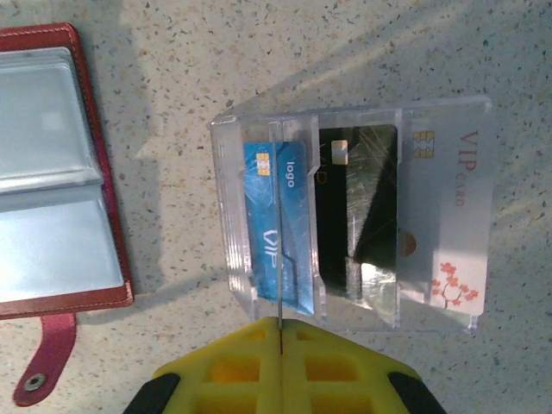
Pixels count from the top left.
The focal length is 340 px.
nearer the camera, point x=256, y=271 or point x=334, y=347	Point x=334, y=347.
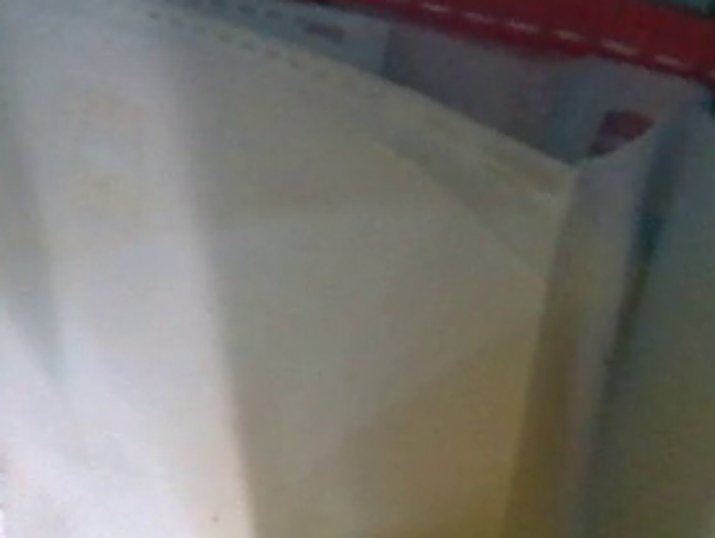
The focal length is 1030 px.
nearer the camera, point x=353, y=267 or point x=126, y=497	Point x=353, y=267.
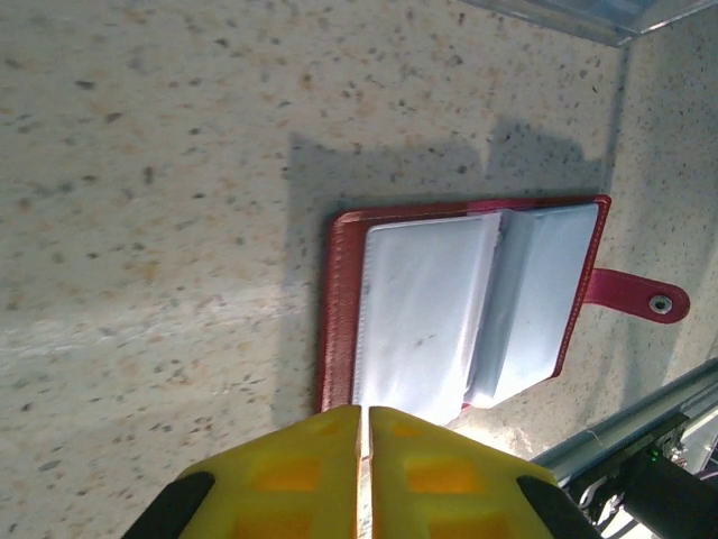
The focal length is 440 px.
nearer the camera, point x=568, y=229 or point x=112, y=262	Point x=112, y=262.
